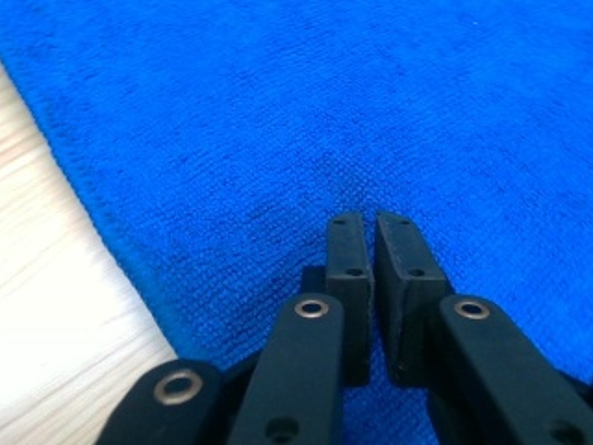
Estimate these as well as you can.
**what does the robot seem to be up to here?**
probably handling or folding a cloth

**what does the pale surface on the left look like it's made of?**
light wood or wood laminate

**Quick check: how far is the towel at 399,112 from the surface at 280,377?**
14.8 cm

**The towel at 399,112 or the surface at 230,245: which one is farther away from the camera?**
The towel at 399,112

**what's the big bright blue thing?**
it's a blue cloth that looks like a microfiber towel.

